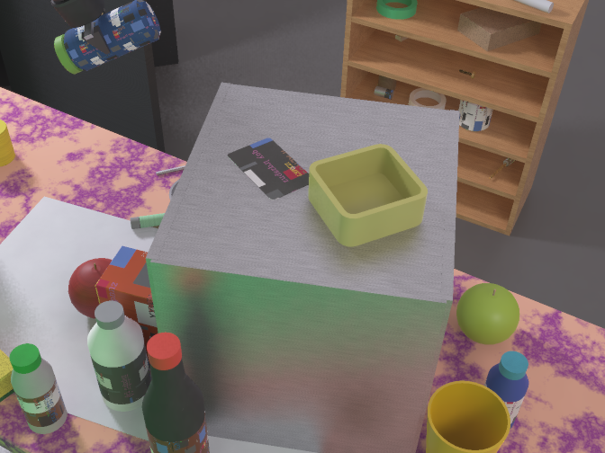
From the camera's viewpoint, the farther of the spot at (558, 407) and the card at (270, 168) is the spot at (558, 407).
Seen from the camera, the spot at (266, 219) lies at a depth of 0.749 meters.
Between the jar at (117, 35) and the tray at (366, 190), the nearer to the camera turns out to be the tray.
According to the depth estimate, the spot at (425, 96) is 2.183 meters from the camera.
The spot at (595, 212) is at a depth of 2.267 meters.
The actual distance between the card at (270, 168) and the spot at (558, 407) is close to 0.464 meters.
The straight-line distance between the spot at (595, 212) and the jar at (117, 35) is 1.642 meters.
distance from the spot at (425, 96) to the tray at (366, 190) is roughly 1.470 meters
